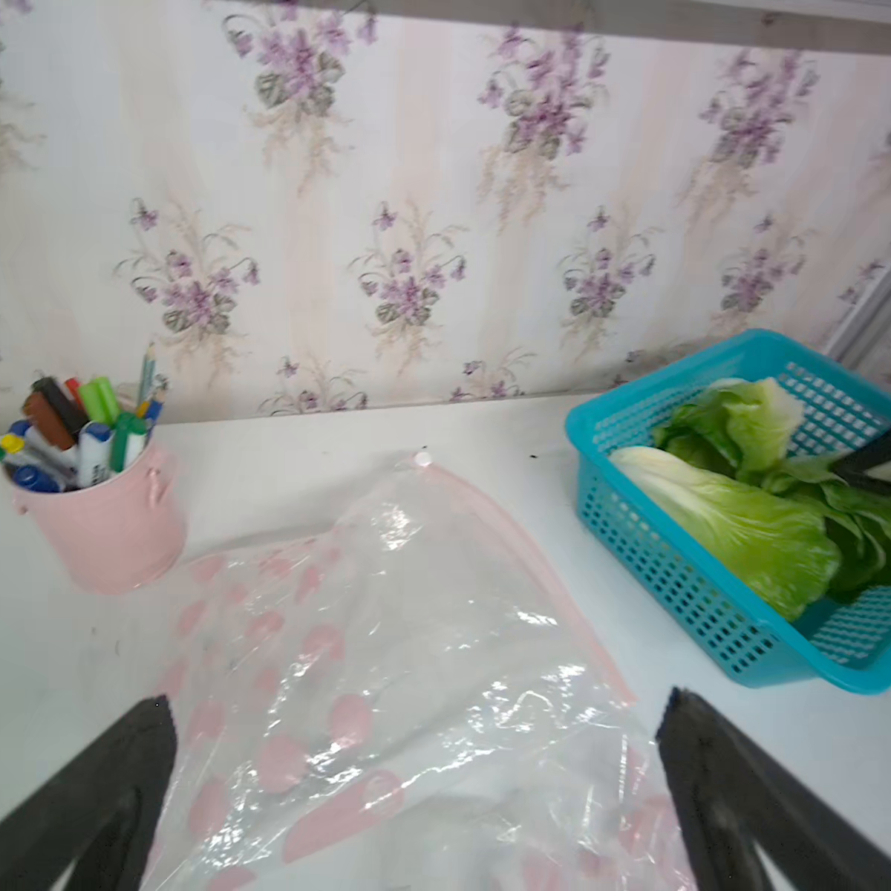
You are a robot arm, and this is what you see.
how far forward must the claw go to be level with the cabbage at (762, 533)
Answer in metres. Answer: 0.247 meters
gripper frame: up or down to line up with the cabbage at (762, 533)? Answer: down
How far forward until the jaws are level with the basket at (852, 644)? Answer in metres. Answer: 0.189 meters
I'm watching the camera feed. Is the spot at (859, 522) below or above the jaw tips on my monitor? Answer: above
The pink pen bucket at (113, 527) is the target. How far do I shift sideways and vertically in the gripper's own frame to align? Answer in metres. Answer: left: 0.214 meters, then down: 0.122 meters
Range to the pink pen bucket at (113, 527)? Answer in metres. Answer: 0.351 meters
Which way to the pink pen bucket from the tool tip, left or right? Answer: left
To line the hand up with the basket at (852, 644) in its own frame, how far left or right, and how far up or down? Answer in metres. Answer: right: 0.304 meters, then down: 0.191 meters
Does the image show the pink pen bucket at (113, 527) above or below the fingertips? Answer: above
